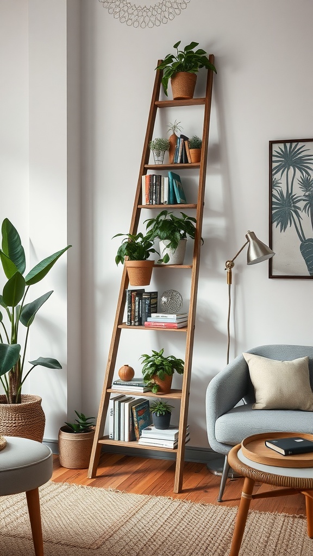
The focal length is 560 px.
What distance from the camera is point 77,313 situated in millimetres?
3758

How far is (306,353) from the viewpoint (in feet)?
10.2

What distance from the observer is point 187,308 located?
3.52 m

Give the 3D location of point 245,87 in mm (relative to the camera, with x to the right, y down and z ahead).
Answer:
(539, -1159, 3385)

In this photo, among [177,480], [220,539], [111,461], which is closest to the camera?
[220,539]

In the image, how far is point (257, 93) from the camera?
336cm

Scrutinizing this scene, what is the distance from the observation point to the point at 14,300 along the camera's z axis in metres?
3.25

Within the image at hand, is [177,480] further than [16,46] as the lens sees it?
No

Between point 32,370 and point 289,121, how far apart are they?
7.48 ft

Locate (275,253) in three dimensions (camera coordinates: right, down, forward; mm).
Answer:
(710, -144, 3318)

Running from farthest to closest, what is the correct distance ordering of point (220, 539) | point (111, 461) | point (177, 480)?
point (111, 461)
point (177, 480)
point (220, 539)

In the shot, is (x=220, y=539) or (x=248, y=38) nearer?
(x=220, y=539)

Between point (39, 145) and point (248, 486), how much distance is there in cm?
257

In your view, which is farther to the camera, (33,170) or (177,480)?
(33,170)

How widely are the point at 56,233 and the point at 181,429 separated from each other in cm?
151

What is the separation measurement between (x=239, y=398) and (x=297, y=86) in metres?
1.84

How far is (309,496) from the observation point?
6.84 feet

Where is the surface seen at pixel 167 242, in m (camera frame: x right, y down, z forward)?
(0.06, -0.21, 3.24)

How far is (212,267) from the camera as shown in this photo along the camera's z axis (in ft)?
11.4

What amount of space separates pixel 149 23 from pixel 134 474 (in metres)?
2.81

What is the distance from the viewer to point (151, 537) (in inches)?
96.1

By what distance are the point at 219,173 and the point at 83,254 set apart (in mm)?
1066

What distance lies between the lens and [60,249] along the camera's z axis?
366 centimetres
